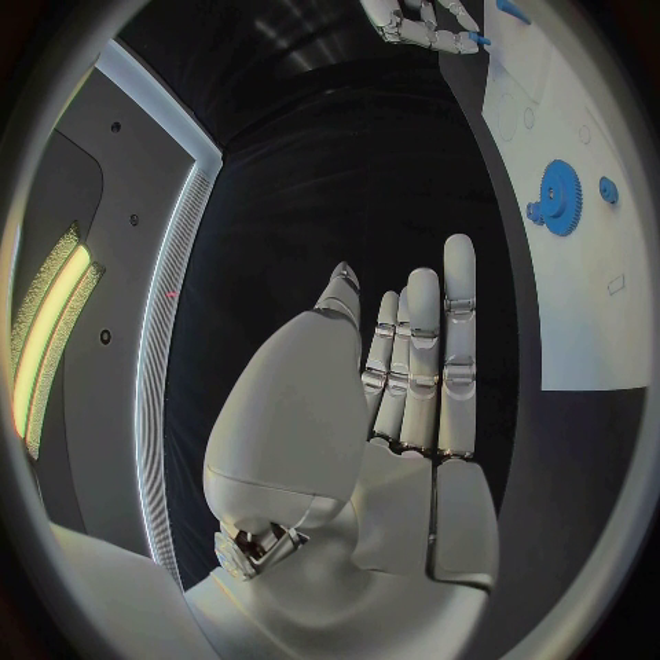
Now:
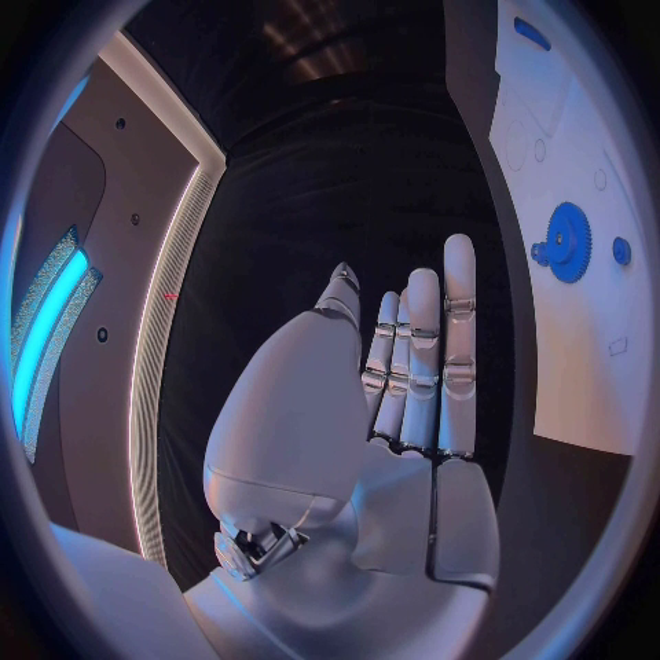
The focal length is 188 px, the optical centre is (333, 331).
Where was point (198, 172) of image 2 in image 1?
[195, 169]
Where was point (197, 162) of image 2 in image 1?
[193, 160]
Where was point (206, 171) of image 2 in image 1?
[203, 168]
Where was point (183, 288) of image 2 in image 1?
[184, 285]
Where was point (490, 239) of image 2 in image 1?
[489, 219]
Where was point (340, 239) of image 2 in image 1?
[340, 225]
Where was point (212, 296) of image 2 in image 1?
[214, 291]
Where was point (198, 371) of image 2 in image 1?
[203, 367]
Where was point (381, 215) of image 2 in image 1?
[380, 199]
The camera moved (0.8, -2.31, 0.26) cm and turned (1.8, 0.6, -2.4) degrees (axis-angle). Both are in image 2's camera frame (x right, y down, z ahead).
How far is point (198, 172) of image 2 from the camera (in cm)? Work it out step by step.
Match in image 1: (195, 169)
Lens distortion: too large to triangulate
Depth ≈ 117.2 cm
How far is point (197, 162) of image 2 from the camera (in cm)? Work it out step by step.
Match in image 1: (193, 160)
Lens distortion: too large to triangulate
Depth ≈ 114.1 cm
